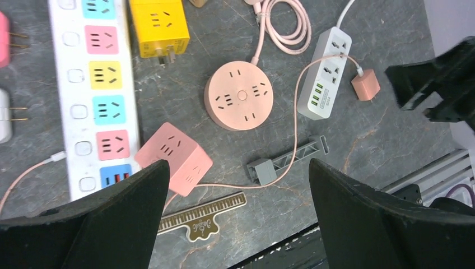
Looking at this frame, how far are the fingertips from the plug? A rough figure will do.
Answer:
38 cm
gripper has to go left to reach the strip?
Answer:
no
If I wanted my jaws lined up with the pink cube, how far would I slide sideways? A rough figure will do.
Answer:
left 7 cm
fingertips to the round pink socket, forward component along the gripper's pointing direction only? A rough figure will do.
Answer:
18 cm
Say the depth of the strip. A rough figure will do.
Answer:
40 cm
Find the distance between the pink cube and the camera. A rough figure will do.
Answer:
27 cm
